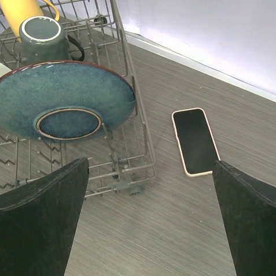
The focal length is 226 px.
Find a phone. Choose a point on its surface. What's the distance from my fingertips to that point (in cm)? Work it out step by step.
Where the fingertips would meet: pixel (149, 165), depth ≈ 14.9 cm
Phone: pixel (195, 141), depth ≈ 47.6 cm
Ahead = object depth − fingertip depth = 47.6 − 14.9 = 32.7 cm
Right of the fingertips ≈ 9.1 cm
Down from the fingertips ≈ -1.1 cm
Distance = √(ahead² + right² + down²) = √(32.7² + 9.1² + (-1.1)²) = 34.0 cm
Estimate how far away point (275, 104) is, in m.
0.52
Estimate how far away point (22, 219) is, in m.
0.08
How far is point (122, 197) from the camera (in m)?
0.43
